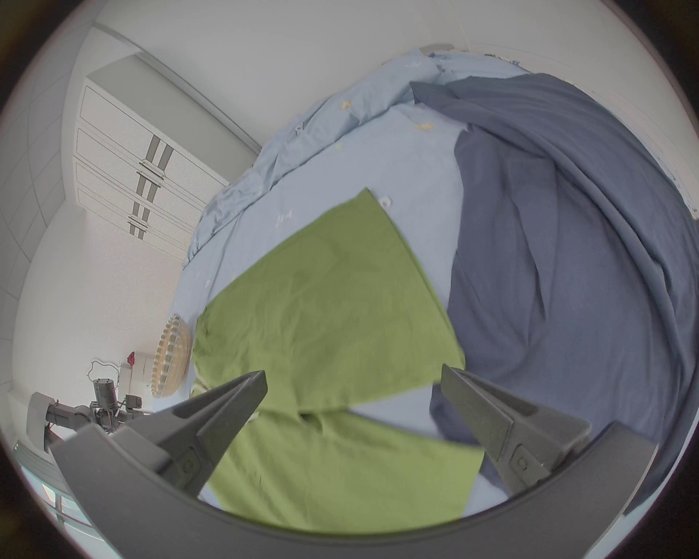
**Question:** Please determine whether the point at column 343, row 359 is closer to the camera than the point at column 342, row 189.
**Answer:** Yes

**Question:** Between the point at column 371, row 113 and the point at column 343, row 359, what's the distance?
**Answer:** 54.6 cm

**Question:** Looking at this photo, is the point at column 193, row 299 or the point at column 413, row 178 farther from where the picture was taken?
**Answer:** The point at column 193, row 299

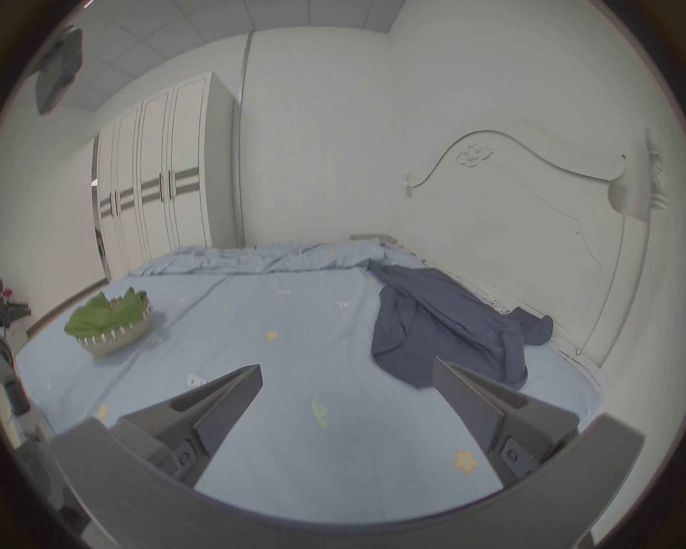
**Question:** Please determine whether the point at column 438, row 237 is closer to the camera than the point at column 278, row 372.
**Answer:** No

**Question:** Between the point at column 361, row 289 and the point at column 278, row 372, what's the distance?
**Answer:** 42.8 cm

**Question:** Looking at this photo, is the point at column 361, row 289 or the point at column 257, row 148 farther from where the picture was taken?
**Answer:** The point at column 257, row 148

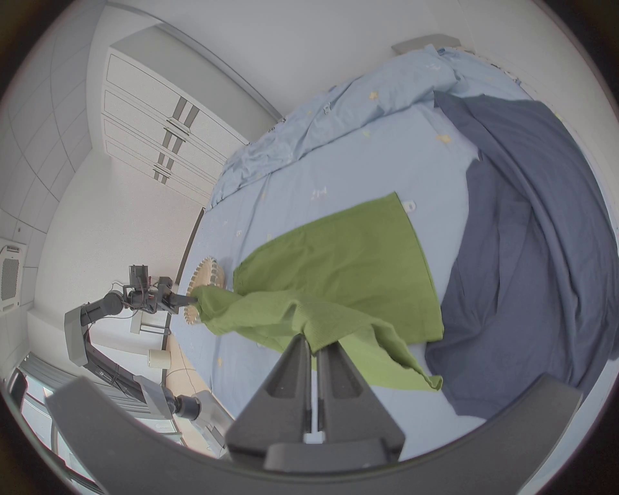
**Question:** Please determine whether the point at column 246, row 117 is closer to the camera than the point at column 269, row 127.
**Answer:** Yes

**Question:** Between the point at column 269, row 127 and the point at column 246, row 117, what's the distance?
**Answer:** 25.2 cm

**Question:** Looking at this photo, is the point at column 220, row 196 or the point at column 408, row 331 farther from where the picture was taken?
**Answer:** The point at column 220, row 196

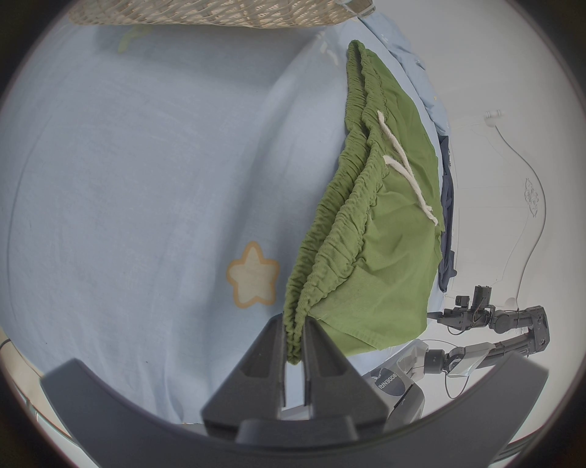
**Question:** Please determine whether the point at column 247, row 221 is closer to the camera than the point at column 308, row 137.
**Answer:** Yes

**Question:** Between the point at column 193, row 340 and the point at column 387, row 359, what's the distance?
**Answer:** 36.3 cm

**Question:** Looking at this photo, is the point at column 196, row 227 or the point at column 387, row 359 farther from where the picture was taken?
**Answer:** The point at column 387, row 359

